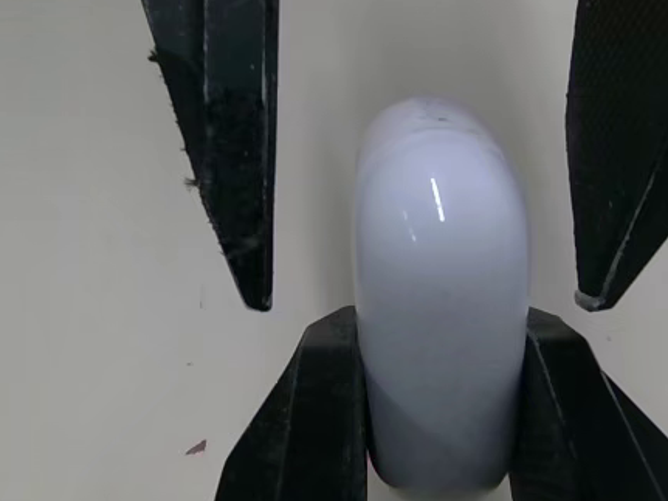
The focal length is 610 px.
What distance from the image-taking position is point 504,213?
2.63 inches

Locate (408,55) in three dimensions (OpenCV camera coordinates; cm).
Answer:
(2.7, -7.1, 21.8)

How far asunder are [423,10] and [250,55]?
174mm

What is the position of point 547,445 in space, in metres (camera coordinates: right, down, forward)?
(0.023, 0.021, 0.064)

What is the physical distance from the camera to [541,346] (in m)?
0.071

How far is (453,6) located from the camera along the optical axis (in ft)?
0.736

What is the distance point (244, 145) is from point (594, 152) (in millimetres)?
50

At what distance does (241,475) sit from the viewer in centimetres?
6.4

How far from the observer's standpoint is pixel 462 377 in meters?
0.069

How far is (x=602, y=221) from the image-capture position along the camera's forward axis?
0.273ft

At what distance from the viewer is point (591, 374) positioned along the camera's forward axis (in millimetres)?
67

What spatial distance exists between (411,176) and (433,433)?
31 millimetres

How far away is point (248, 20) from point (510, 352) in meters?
0.048

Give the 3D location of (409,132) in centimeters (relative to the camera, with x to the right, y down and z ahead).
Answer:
(0.9, -1.4, 7.1)

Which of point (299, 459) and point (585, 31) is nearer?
point (299, 459)

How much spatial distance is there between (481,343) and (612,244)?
0.027 m

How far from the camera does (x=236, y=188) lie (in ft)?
0.244

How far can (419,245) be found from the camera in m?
0.066
